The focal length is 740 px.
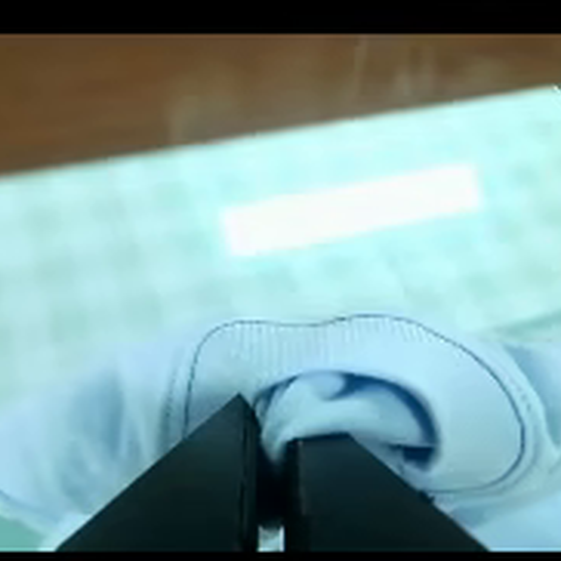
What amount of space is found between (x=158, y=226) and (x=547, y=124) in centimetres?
59.0

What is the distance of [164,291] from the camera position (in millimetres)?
820

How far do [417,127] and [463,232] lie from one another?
0.630 feet

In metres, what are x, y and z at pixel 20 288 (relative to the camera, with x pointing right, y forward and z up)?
(-0.280, 0.797, -0.008)

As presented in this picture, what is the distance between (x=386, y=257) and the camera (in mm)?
888

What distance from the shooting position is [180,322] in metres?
0.80

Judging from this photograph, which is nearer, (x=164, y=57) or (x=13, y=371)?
(x=13, y=371)

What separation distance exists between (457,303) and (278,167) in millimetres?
287

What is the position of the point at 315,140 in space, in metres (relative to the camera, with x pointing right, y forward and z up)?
(0.047, 0.997, 0.188)

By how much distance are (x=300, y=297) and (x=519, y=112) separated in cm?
49.1

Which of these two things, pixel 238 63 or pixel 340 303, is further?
pixel 238 63

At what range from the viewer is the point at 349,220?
36.07 inches

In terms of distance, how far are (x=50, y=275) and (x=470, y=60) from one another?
2.372 ft

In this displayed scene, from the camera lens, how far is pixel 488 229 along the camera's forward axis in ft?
3.07

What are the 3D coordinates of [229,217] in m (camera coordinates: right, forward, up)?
(-0.061, 0.897, 0.076)

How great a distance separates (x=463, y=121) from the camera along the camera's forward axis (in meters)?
1.06

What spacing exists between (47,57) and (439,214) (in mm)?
578

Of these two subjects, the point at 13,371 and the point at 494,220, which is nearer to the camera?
the point at 13,371

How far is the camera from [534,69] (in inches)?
45.64

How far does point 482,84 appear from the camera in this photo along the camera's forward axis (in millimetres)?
1118

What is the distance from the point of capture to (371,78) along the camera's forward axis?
1093 mm
